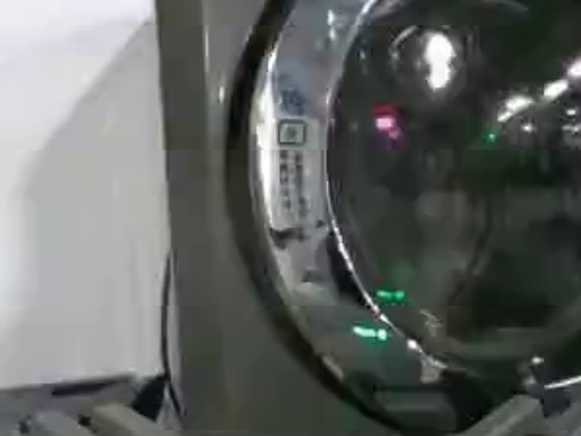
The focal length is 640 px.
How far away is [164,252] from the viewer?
137.1 cm

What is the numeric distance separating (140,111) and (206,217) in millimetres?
832

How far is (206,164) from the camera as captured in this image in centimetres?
60.5

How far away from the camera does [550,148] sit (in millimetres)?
633

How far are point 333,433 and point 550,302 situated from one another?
24.6cm

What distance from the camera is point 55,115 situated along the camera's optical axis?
1345mm

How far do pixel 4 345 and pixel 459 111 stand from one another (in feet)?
3.58

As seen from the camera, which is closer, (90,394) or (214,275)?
(214,275)

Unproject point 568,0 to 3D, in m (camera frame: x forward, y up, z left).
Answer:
(0.627, 0.209, -0.269)

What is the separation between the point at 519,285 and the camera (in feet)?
2.05

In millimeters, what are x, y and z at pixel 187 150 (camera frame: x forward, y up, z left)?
(612, 64, 99)

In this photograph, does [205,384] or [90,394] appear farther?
[90,394]

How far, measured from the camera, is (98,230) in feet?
4.44

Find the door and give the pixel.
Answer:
[513, 145]

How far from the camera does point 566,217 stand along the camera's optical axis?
62.9 cm

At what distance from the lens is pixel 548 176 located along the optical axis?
631 millimetres

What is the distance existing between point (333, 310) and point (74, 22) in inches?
41.35
